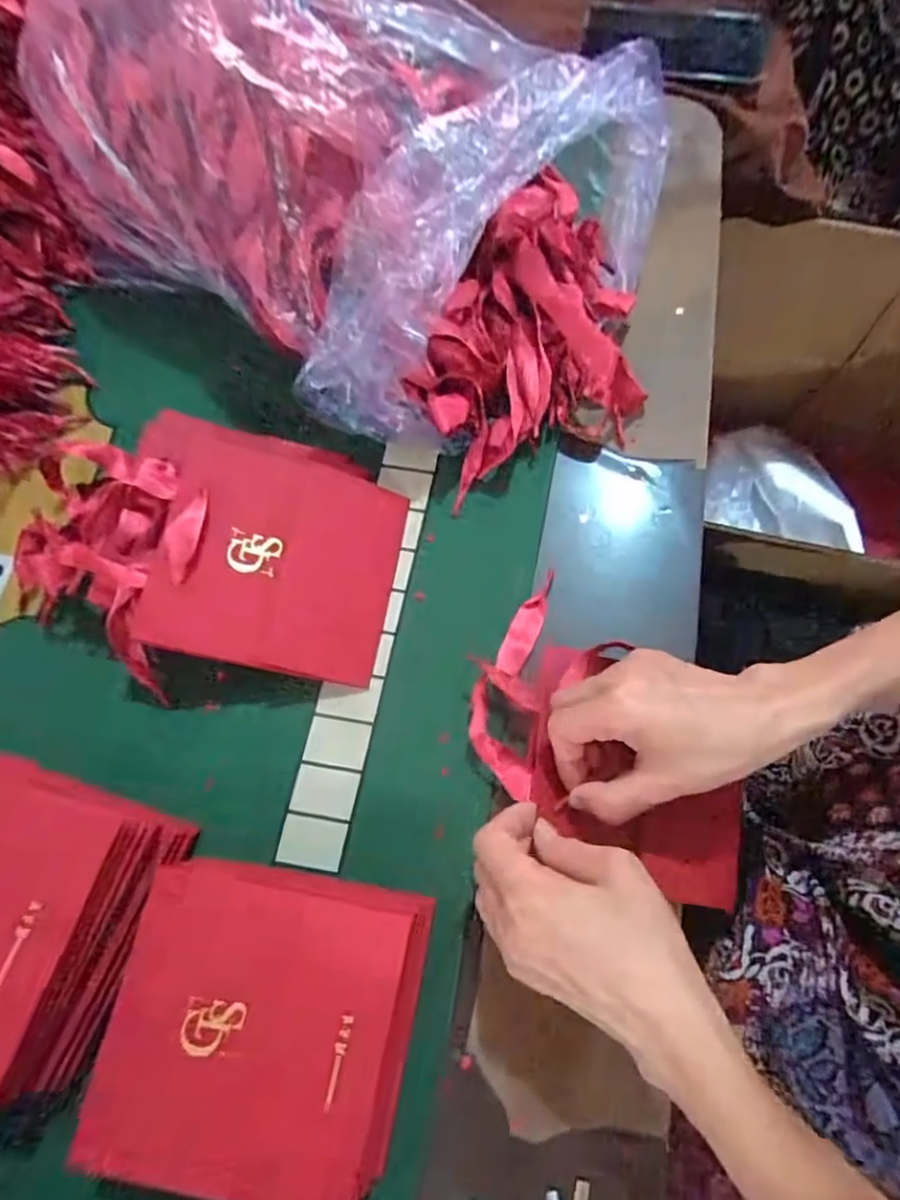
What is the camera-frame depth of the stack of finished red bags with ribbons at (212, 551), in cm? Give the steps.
Edges: (14, 554), (398, 551)
Physical size across the view ≈ 25.2 cm
Size in pixels = √((398 - 14)² + (554 - 551)²) = 384 px
Focal length ≈ 630 px
Depth = focal length × physical size / size in pixels = 630 × 25.2 / 384 = 41.3 cm
